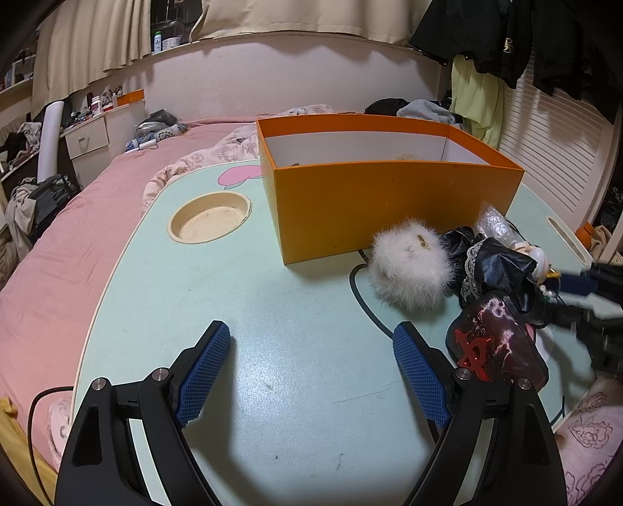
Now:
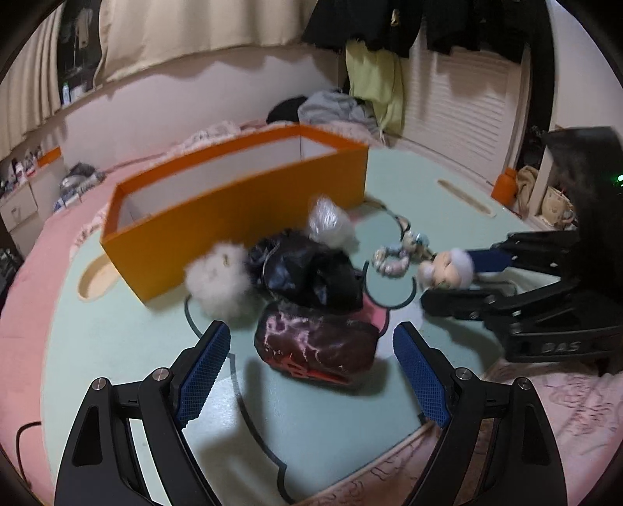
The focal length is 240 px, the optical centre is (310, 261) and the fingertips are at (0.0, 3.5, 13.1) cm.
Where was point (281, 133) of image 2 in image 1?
[427, 126]
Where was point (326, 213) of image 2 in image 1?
[497, 222]
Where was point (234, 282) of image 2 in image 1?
[443, 269]
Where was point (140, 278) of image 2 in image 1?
[292, 232]
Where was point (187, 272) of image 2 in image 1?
[378, 242]
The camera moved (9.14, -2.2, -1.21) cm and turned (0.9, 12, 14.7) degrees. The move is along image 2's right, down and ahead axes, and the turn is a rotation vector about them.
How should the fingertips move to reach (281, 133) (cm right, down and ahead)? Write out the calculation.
In image 1: (427, 126)
Lens distortion: too large to triangulate
Depth: about 27.1 cm
Right of the camera: about -3.6 cm
Down from the camera: about -16.2 cm
From the fingertips = (right, down, depth) - fingertips = (-3.6, -16.2, 27.1) - (0.0, 3.5, 13.1) = (-3.6, -19.7, 14.0) cm
Would closing now pinch that exact spot? no
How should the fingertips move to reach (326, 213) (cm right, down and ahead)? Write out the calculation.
In image 1: (497, 222)
Lens distortion: too large to triangulate
Depth: about 18.4 cm
Right of the camera = (x - centre x) * depth / focal length = (326 - 310) * 18.4 / 240 = 1.2 cm
Down from the camera = (y - centre y) * depth / focal length = (213 - 261) * 18.4 / 240 = -3.7 cm
From the fingertips = (right, down, depth) - fingertips = (1.2, -3.7, 18.4) - (0.0, 3.5, 13.1) = (1.2, -7.2, 5.3) cm
Would closing now pinch that exact spot? no
